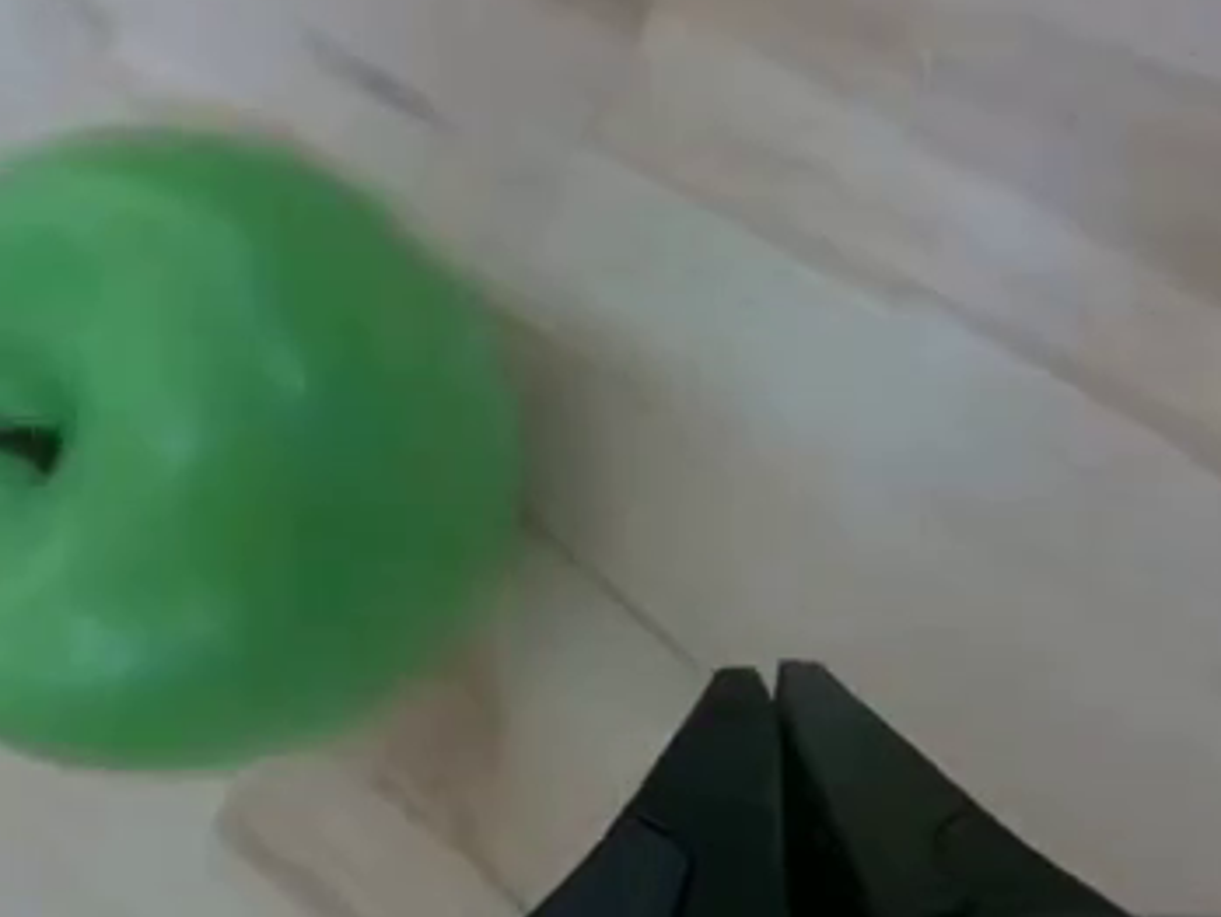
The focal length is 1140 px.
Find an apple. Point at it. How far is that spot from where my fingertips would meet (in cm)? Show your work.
Where the fingertips would meet: pixel (753, 717), depth: about 10.9 cm
Apple: pixel (169, 442), depth: about 11.3 cm
Ahead = object depth - fingertip depth = 11.3 - 10.9 = 0.4 cm
Right of the fingertips: about -5.8 cm
Down from the fingertips: about -2.7 cm
Distance = sqrt(ahead^2 + right^2 + down^2) = sqrt(0.4^2 + (-5.8)^2 + (-2.7)^2) = 6.4 cm
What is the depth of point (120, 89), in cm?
19.4
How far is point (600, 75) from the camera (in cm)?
16.6
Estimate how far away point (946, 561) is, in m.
0.153
